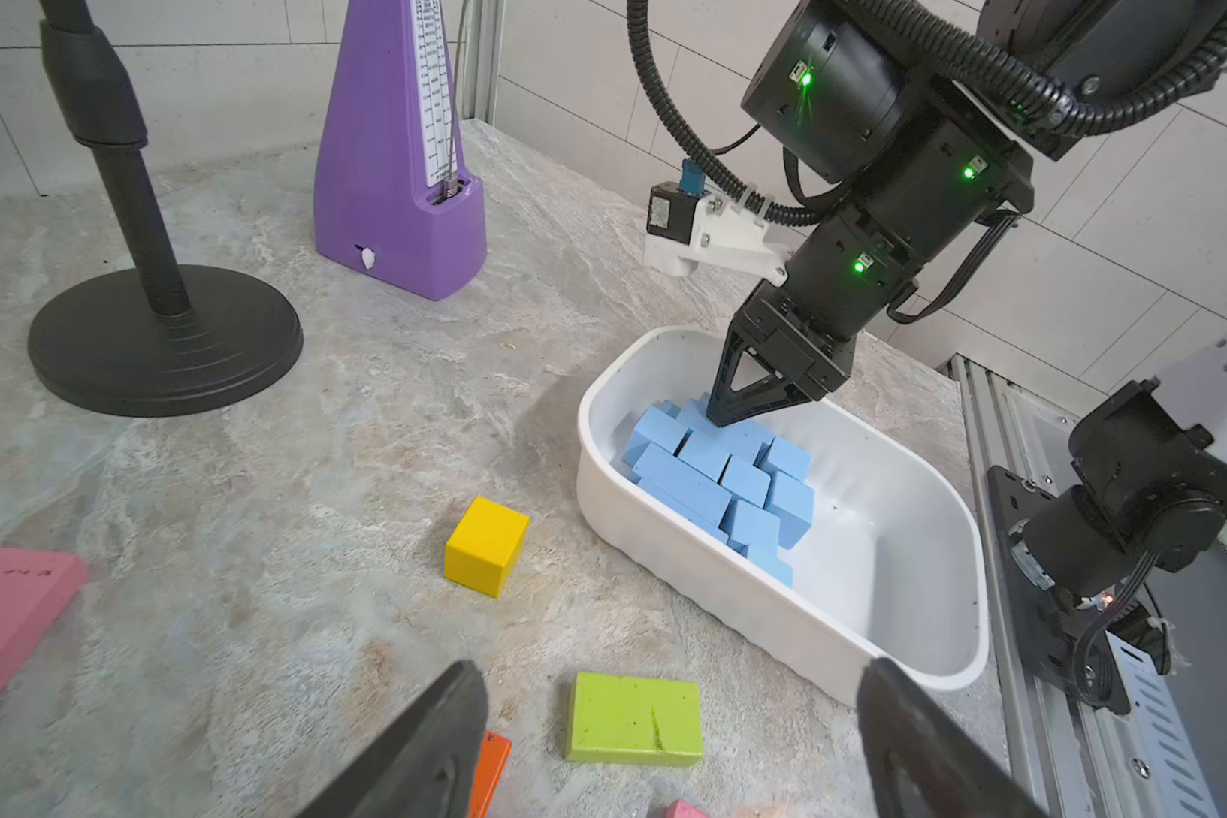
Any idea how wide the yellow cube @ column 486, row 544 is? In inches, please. About 1.2 inches, judging by the image.
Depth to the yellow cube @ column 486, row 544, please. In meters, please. Roughly 0.237 meters.
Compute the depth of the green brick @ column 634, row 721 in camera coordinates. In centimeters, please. About 21.9 centimeters.
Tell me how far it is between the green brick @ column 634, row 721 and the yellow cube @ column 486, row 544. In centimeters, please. It comes to 9.9 centimeters.
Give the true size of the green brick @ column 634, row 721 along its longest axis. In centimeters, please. Somewhere around 6.0 centimeters.
